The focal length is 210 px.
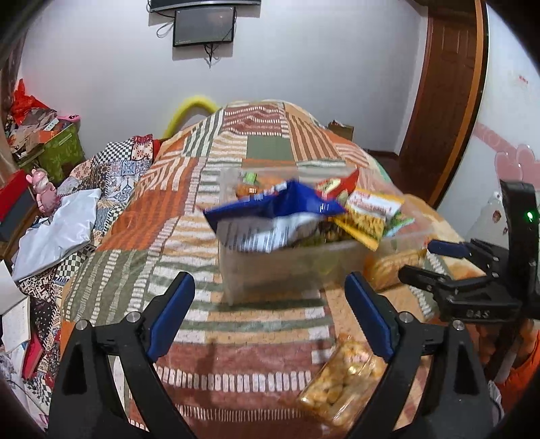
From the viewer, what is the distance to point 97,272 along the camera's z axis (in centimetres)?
20.4

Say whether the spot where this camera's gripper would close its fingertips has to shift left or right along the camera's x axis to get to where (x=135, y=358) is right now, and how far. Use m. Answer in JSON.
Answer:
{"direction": "left", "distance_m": 0.045}

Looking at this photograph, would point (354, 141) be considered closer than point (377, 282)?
No

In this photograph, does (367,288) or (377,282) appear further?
(377,282)

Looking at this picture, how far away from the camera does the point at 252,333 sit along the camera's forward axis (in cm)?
17.5

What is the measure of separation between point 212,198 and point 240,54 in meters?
1.32

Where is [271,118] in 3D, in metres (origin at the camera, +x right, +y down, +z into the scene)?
(0.003, -0.293, 0.565)

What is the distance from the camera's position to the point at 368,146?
1.95m

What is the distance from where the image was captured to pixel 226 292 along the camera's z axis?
7.55 inches

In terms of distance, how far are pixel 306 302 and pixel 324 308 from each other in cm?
2.0

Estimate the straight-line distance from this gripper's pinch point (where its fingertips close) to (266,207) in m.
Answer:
0.04

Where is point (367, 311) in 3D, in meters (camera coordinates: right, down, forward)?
(0.042, 0.041, 0.077)

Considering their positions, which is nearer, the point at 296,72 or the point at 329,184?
the point at 329,184

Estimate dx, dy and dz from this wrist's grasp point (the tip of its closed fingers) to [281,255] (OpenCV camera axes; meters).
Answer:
(0.009, -0.005, 0.034)

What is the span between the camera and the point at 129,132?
120.1cm

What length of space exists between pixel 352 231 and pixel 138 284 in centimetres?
24.1

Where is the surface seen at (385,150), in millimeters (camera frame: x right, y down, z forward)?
(1331, -777, 2051)

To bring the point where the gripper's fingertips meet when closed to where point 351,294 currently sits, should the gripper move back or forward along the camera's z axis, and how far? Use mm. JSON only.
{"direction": "back", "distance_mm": 36}

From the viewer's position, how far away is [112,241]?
252mm

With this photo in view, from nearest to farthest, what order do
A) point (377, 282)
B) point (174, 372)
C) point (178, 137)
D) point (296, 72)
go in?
point (174, 372) → point (377, 282) → point (178, 137) → point (296, 72)

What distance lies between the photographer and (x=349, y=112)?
64.03 inches

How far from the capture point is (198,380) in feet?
0.44

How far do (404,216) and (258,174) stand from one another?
19.9 cm

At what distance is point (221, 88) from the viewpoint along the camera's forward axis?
1240 mm

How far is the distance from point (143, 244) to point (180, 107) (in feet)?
4.51

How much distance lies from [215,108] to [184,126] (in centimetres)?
26.1

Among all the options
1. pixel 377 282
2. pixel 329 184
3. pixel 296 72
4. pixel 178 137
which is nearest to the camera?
pixel 377 282
